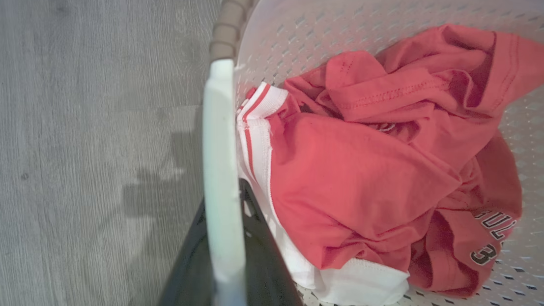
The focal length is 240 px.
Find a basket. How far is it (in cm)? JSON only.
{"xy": [287, 25], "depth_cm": 13.1}
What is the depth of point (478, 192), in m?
0.203
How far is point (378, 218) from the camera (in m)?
0.167
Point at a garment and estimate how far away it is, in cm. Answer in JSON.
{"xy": [396, 191], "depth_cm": 16.5}
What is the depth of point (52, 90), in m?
0.342
